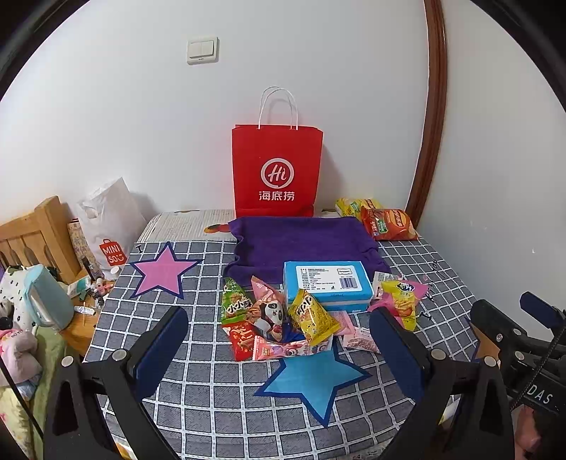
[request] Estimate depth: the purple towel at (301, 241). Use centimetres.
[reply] 56.1 cm.
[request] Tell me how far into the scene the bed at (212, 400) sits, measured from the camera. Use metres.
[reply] About 0.236 m from the camera.
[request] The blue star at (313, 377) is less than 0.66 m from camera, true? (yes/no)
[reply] yes
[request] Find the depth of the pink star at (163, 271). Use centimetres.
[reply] 44.2 cm, roughly.
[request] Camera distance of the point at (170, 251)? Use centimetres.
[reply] About 49.4 cm from the camera.
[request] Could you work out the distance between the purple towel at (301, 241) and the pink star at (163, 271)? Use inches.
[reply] I get 13.6 in.
